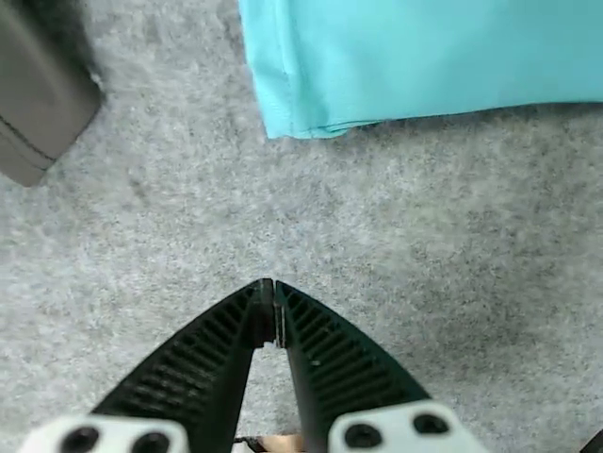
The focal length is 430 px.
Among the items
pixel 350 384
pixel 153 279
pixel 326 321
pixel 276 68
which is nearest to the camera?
pixel 350 384

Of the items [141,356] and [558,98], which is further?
[141,356]

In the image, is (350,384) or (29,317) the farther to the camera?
(29,317)

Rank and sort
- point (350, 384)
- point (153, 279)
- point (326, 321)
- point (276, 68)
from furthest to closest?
point (153, 279) → point (276, 68) → point (326, 321) → point (350, 384)

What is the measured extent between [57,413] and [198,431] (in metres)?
0.210

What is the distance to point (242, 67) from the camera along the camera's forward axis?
0.169 metres

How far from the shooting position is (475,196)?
18.8 centimetres

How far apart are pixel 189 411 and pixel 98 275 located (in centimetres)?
14.4

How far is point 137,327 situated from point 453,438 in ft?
0.588

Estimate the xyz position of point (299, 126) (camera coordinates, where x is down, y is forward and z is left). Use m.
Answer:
(-0.036, 0.166, -0.004)

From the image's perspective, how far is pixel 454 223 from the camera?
19.3 centimetres

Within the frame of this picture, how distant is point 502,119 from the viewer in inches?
6.92

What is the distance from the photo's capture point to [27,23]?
0.144 metres

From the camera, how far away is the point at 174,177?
0.611ft

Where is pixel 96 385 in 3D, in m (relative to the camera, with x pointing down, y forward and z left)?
(0.088, 0.231, 0.104)

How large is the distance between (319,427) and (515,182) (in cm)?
15.1

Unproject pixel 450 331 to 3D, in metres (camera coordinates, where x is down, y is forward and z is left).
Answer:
(0.055, 0.214, -0.080)

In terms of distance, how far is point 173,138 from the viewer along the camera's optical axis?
0.179 metres

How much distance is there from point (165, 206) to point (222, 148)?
0.038 m

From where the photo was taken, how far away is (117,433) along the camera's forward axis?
0.072 meters

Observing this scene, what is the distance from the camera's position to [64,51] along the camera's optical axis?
0.159m

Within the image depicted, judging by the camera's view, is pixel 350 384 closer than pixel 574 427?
Yes

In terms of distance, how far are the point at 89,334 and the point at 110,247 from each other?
52mm
